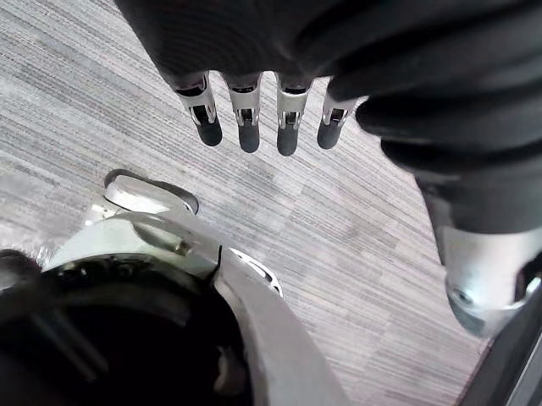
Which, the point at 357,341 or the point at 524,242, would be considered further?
the point at 357,341

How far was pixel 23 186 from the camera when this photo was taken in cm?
48.5

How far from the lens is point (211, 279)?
0.415 feet

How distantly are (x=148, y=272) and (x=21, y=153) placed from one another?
56.7cm

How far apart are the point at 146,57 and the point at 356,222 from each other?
612mm

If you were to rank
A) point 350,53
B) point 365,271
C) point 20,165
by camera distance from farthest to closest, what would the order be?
1. point 365,271
2. point 20,165
3. point 350,53

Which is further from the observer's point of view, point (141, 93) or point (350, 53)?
point (141, 93)

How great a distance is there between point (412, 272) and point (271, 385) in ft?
2.656

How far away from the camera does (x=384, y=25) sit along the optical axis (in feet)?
0.174

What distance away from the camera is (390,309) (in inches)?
30.28

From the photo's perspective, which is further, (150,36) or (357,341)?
(357,341)

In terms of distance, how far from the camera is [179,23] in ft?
0.215

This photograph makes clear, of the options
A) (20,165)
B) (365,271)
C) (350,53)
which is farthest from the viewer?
(365,271)

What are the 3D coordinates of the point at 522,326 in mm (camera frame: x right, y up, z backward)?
(785, -374, -823)

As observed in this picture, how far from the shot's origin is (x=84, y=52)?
1.588 feet

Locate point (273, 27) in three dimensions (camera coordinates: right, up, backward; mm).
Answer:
(-1, 45, -63)

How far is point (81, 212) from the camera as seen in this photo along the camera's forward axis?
517 millimetres

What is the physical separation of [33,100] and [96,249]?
545 millimetres

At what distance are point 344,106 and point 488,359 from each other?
1165mm

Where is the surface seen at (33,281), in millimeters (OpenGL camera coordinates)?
(-96, -28, -101)

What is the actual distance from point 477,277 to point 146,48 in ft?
0.448

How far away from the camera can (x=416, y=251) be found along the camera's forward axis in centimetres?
76.9

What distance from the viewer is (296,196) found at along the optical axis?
2.136ft
